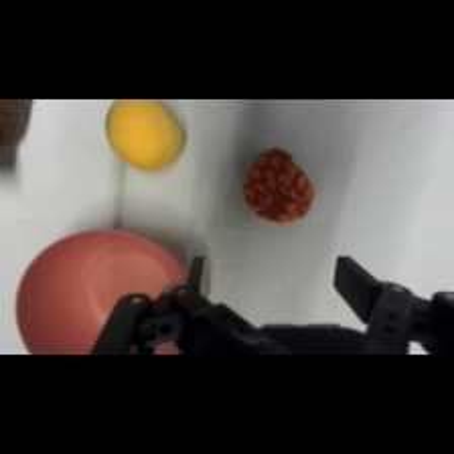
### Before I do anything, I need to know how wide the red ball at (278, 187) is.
About 5.8 cm.

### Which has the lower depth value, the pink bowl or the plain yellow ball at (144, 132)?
The plain yellow ball.

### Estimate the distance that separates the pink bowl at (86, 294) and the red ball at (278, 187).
About 24.4 cm.

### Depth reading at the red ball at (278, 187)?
About 22.2 cm.

